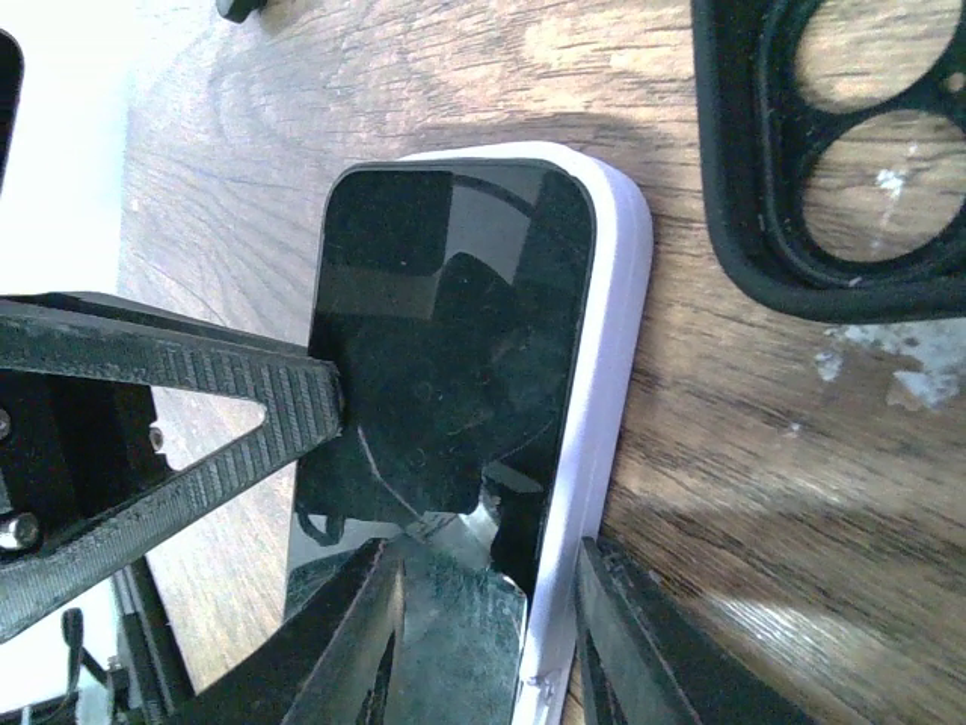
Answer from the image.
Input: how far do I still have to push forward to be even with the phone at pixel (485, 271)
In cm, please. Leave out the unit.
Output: 3
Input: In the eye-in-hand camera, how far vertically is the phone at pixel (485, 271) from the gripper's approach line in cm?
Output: 4 up
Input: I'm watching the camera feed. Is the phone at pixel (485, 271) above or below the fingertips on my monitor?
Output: above
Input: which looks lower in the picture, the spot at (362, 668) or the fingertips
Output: the spot at (362, 668)
